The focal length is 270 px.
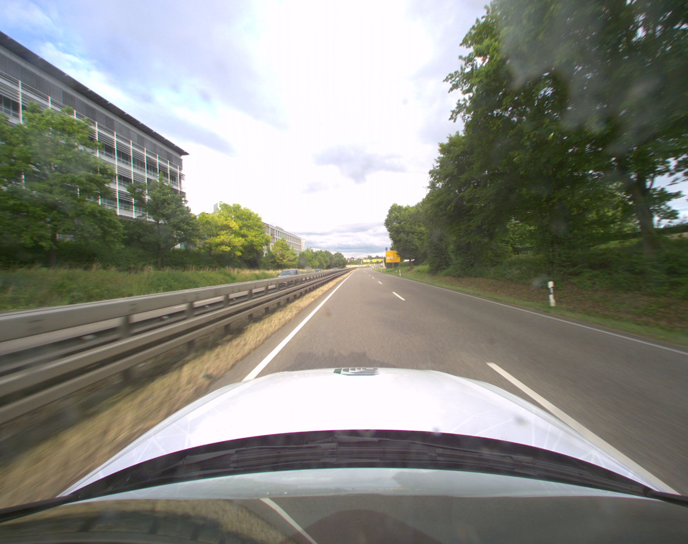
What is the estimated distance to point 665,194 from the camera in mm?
9833

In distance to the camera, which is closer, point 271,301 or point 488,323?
point 488,323

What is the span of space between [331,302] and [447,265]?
2545cm

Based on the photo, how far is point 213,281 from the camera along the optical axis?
29.7 metres

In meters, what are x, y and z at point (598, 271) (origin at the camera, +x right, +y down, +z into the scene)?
(11.93, -0.02, 12.27)

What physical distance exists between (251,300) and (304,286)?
6127mm

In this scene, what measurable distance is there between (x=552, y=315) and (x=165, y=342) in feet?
32.0

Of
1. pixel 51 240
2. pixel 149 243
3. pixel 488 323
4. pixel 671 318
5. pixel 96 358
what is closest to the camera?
pixel 96 358

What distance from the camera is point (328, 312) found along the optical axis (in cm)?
912

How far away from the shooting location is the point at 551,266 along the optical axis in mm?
14799

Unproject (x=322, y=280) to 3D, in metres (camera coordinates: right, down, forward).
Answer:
(-1.53, 0.58, 20.03)

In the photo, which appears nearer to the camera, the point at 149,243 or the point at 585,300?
the point at 585,300

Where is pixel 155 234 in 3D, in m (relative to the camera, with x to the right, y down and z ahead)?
(-20.23, -3.98, 29.65)

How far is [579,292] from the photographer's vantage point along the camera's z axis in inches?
481

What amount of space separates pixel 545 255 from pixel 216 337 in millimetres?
16959

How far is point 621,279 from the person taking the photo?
1033 centimetres

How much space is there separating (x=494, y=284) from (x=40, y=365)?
2180 centimetres

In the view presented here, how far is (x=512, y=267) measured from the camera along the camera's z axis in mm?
19380

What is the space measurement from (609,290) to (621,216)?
120 inches

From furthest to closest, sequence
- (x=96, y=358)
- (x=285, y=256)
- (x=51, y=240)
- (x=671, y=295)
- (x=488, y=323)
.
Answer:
1. (x=285, y=256)
2. (x=51, y=240)
3. (x=671, y=295)
4. (x=488, y=323)
5. (x=96, y=358)

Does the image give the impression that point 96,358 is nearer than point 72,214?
Yes

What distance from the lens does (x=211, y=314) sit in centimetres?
485

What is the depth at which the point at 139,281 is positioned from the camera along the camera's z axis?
20884mm
